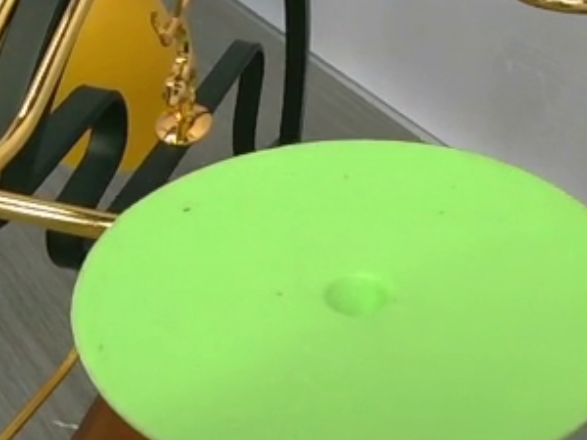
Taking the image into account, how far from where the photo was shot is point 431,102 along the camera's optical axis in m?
0.62

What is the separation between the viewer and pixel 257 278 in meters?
0.10

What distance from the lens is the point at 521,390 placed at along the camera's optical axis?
83 mm

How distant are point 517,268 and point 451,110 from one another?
52.0 cm

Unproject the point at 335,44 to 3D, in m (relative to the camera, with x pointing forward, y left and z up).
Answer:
(0.696, -0.039, 0.156)

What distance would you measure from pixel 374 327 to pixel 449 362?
0.01 m

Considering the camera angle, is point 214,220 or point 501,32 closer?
point 214,220

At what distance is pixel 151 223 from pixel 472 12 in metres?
0.48

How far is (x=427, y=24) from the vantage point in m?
0.59

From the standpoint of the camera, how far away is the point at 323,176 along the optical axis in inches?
4.82

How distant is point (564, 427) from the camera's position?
0.08 metres

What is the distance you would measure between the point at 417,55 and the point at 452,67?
0.127 ft

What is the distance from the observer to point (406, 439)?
79 mm

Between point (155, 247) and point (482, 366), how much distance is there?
0.05 meters

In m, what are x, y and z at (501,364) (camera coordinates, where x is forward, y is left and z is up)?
(0.087, -0.024, -0.017)

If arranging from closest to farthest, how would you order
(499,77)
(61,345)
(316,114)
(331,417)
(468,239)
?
1. (331,417)
2. (468,239)
3. (61,345)
4. (499,77)
5. (316,114)

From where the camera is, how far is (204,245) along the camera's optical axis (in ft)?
0.36

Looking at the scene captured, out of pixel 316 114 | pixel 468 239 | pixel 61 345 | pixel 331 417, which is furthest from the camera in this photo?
pixel 316 114

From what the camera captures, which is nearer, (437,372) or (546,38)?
(437,372)

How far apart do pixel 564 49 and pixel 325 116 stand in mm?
205

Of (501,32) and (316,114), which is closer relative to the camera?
(501,32)

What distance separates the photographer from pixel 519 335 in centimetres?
9.1

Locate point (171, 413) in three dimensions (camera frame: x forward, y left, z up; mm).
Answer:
(83, 13, -21)
